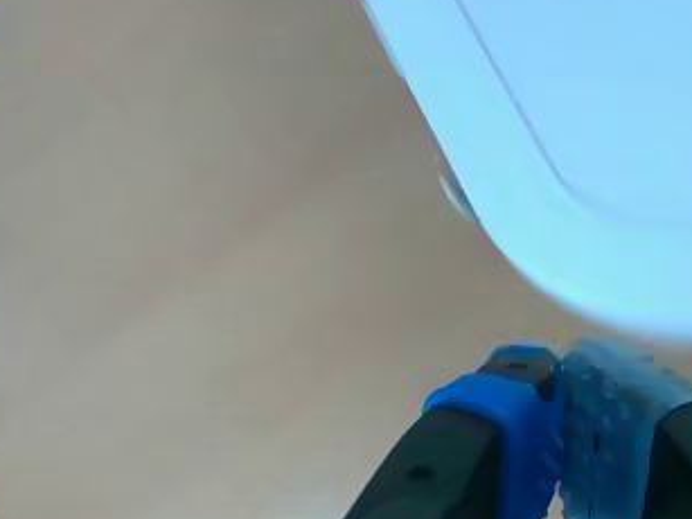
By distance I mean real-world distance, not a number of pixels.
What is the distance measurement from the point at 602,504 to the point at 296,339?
0.395 metres

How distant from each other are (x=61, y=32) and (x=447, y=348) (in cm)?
37.4

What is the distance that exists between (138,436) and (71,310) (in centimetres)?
10.3

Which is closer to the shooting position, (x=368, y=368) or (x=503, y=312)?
(x=503, y=312)

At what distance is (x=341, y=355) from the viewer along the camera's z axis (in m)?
0.484

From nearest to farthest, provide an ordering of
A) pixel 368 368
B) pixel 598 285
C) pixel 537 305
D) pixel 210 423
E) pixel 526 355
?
pixel 526 355, pixel 598 285, pixel 537 305, pixel 368 368, pixel 210 423

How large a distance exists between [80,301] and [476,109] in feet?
1.474

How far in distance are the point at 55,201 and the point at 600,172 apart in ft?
1.664

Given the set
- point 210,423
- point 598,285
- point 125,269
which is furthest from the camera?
point 125,269

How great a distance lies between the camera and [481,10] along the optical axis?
0.207m

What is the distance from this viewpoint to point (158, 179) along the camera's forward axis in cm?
58.2

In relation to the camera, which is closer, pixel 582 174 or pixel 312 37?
pixel 582 174

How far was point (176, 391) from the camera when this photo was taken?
0.542 meters

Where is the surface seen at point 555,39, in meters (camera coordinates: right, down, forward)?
(0.046, -0.048, 0.196)

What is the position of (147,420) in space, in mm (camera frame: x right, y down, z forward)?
(-118, 98, 550)

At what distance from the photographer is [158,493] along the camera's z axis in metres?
0.535

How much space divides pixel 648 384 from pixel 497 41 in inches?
4.56

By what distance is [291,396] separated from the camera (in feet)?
1.628

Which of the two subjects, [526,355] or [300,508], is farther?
[300,508]

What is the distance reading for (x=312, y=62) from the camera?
53.5 centimetres

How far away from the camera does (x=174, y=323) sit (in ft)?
1.813

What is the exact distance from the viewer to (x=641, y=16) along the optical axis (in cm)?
18.7

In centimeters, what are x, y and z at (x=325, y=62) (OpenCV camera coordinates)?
(-1.0, -11.2, 53.0)
